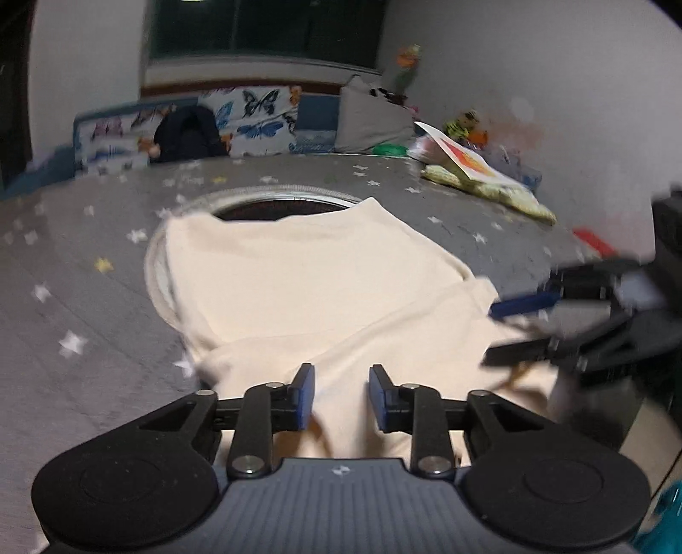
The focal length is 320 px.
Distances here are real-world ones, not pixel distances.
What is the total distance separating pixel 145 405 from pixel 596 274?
338 mm

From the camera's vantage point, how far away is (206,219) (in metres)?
0.31

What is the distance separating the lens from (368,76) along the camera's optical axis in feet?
7.96

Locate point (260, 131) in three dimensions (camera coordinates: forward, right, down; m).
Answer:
(1.585, -0.454, -0.923)

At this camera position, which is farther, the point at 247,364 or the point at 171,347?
the point at 171,347

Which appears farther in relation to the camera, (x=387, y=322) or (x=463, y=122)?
(x=463, y=122)

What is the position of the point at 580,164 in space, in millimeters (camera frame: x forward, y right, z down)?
(1265, 1322, -715)

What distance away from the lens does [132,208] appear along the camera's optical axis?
1.127 feet

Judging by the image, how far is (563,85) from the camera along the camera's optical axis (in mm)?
1171

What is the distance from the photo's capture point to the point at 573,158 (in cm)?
129.4

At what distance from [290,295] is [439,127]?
7.789 ft

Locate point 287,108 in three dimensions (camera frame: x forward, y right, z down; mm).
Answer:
(1622, -315, -1092)

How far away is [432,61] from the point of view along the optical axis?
1940 millimetres

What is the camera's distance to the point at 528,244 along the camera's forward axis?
442mm

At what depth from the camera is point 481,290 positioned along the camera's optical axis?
26.4cm

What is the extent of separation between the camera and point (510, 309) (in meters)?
0.23

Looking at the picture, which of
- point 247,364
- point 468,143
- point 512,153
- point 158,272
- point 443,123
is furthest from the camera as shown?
point 443,123

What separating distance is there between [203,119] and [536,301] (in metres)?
1.50

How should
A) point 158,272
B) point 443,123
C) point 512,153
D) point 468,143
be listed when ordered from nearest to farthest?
point 158,272
point 512,153
point 468,143
point 443,123

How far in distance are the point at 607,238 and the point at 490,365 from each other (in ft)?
5.61

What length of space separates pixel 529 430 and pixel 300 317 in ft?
0.62

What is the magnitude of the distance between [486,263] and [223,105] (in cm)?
170.4

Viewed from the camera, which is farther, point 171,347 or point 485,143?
point 485,143
